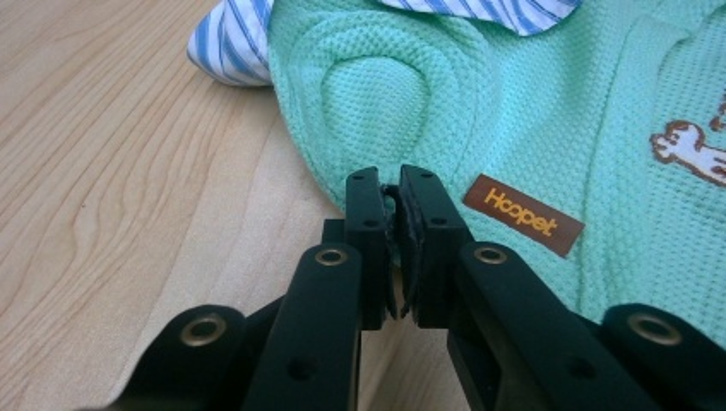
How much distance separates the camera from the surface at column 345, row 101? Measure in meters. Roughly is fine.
0.12 meters
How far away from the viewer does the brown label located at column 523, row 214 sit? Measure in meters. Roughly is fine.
0.10 meters
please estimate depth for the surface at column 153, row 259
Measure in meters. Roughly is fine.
0.11 meters
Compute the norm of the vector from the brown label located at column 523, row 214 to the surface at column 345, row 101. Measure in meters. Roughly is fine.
0.06 meters
